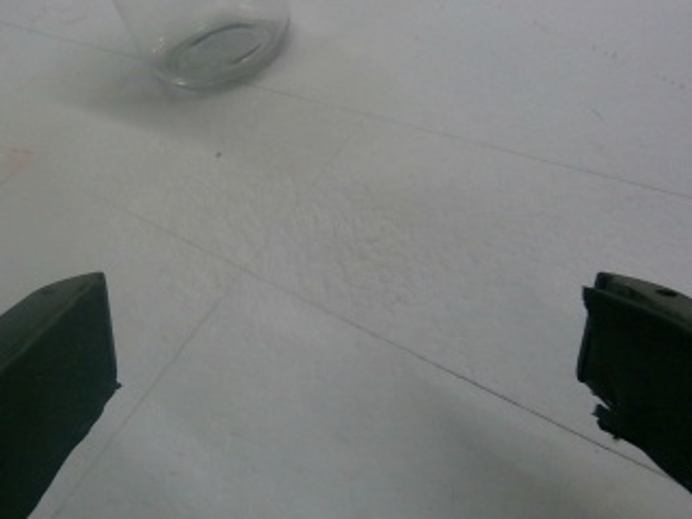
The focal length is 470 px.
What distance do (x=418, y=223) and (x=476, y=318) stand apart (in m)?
0.04

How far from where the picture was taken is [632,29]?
0.22 m

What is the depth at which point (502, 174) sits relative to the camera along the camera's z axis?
0.605 ft

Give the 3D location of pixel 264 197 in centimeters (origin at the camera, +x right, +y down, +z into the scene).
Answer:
(-3.4, -2.5, 19.1)

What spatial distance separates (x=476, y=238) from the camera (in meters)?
0.17

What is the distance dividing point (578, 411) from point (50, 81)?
315 millimetres

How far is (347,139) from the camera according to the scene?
0.20m

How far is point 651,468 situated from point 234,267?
0.451 feet

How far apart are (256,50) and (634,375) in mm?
237

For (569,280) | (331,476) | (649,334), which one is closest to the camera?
(649,334)

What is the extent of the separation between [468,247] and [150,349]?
0.381 feet

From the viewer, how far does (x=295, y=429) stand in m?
0.14

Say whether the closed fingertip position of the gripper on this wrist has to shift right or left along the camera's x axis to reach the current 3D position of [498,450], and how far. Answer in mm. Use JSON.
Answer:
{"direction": "right", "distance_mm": 43}

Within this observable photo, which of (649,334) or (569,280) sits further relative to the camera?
(569,280)

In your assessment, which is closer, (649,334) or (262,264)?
(649,334)

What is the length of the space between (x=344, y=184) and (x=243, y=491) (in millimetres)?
117

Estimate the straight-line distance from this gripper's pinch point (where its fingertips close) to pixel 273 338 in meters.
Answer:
0.05

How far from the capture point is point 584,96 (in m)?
0.20

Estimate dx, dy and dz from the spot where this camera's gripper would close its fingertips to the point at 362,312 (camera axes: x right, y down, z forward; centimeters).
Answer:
(0.7, 0.9, 4.5)

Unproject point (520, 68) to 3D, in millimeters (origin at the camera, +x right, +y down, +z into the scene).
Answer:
(77, -86, 218)

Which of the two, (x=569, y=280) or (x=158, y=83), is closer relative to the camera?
(x=569, y=280)

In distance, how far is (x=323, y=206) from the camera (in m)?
0.18

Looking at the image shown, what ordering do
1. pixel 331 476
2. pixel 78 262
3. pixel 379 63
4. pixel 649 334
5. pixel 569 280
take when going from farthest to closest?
1. pixel 379 63
2. pixel 78 262
3. pixel 569 280
4. pixel 331 476
5. pixel 649 334

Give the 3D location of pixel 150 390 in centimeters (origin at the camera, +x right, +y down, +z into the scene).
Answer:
(-6.5, 4.3, 14.9)

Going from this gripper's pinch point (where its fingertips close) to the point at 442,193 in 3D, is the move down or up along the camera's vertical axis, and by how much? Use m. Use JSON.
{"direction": "up", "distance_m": 0.034}

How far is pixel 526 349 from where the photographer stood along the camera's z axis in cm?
14.5

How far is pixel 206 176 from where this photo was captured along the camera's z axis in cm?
20.3
